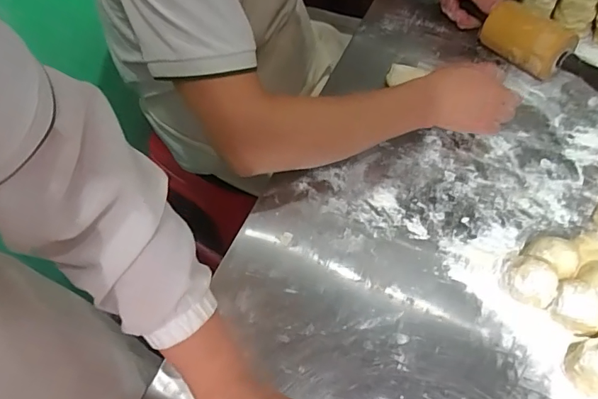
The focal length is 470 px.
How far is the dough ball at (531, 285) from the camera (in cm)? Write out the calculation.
Edges: (504, 270), (557, 292)
Physical size ≈ 6.5 cm
Size in pixels = √((557 − 504)² + (292 − 270)²) = 57 px
Distance = focal length × physical size / size in pixels = 470 × 6.5 / 57 = 53.6 cm
